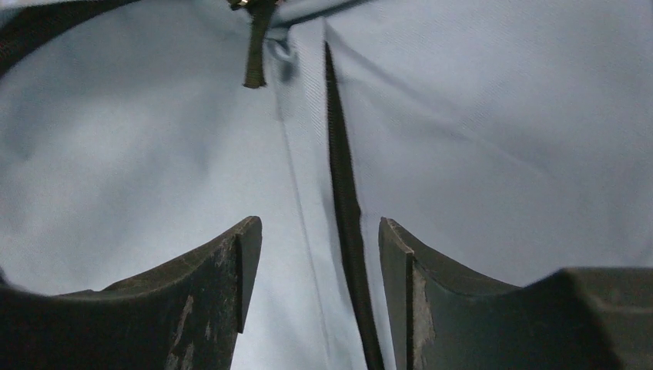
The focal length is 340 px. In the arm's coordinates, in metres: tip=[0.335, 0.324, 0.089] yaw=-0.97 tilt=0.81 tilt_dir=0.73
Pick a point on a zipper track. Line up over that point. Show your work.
Zipper track: pixel (347, 208)
Spot straight below the gripper: (332, 211)
Gap right in the picture ≈ 0.009 m
Gap up in the picture ≈ 0.003 m
Picture right, in the arm's axes = (cos(yaw), sin(yaw)) = (cos(-0.97), sin(-0.97)) = (0.565, -0.825)
Picture up, in the arm's axes = (-sin(yaw), cos(yaw)) = (0.825, 0.565)
Move = gap right × picture right + gap up × picture up = 0.009 × (0.565, -0.825) + 0.003 × (0.825, 0.565) = (0.008, -0.006) m
Goal = tip + move = (0.335, 0.324) + (0.008, -0.006) = (0.343, 0.318) m
Distance to move = √(0.008² + (-0.006)²) = 0.010 m
Lined up to begin with (within 0.02 m)? 0.010 < 0.02, so yes
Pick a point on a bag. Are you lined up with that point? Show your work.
Bag: pixel (445, 115)
Spot straight below the gripper: (332, 211)
Gap right in the picture ≈ 0.059 m
Gap up in the picture ≈ 0.053 m
Picture right, in the arm's axes = (cos(yaw), sin(yaw)) = (cos(-0.97), sin(-0.97)) = (0.565, -0.825)
Picture up, in the arm's axes = (-sin(yaw), cos(yaw)) = (0.825, 0.565)
Move = gap right × picture right + gap up × picture up = 0.059 × (0.565, -0.825) + 0.053 × (0.825, 0.565) = (0.077, -0.019) m
Goal = tip + move = (0.335, 0.324) + (0.077, -0.019) = (0.412, 0.305) m
Distance to move = √(0.077² + (-0.019)²) = 0.079 m
Lined up (within 0.02 m)? 0.079 ≥ 0.02, so no
